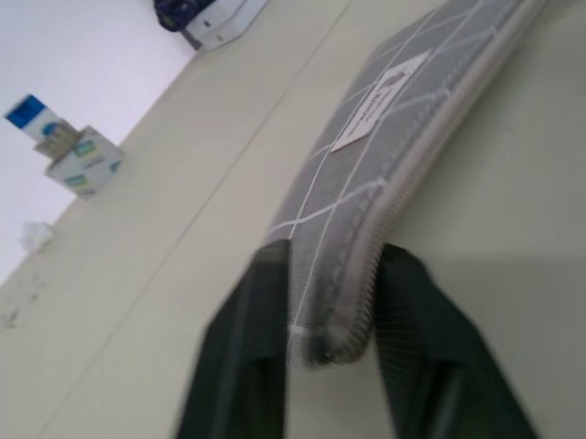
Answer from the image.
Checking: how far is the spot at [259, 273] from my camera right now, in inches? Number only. 2.8
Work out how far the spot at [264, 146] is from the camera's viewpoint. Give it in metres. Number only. 0.304
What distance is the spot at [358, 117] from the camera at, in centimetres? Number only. 16.5
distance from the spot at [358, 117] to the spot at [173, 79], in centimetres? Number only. 63.9
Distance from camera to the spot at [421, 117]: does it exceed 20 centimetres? no
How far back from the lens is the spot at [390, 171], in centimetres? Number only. 9.0
